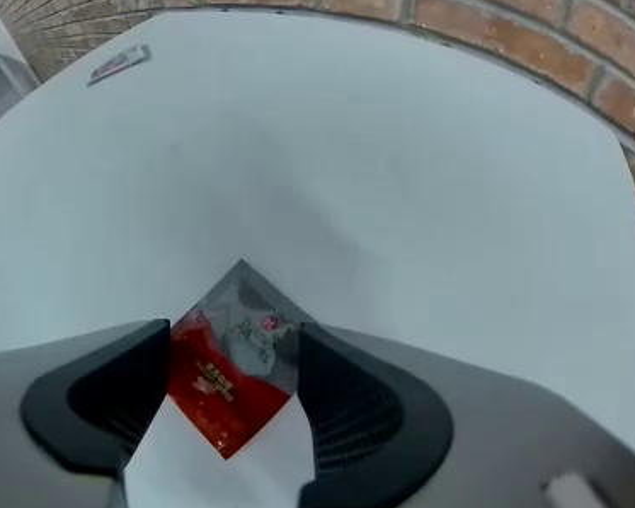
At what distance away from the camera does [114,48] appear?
0.243 m

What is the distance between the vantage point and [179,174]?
0.146 m

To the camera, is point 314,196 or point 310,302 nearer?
point 310,302

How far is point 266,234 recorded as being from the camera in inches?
5.22

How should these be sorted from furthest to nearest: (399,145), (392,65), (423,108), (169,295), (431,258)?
(392,65) > (423,108) > (399,145) > (431,258) > (169,295)

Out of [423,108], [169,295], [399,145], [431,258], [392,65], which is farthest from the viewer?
[392,65]

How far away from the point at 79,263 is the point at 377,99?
249 millimetres

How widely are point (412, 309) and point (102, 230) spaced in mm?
181

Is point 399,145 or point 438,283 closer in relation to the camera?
point 438,283

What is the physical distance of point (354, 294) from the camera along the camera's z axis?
12.3 centimetres

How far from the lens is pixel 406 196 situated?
14.9 centimetres

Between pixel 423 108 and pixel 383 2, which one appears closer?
pixel 423 108

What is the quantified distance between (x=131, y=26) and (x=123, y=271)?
2.370ft

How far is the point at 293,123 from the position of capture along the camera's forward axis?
17.2cm

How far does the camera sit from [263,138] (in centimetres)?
16.3

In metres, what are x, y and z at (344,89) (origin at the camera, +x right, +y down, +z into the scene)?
(0.030, -0.136, 0.194)

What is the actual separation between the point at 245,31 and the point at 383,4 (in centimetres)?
18.4

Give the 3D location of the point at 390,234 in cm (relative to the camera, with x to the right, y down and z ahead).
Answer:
(3.8, -1.0, 13.8)

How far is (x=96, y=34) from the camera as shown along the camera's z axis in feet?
1.386

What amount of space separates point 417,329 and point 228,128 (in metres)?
0.174

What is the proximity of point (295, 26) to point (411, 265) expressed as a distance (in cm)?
33.4

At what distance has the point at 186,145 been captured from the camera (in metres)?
0.158

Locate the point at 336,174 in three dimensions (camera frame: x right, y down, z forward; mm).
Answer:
(13, -47, 153)
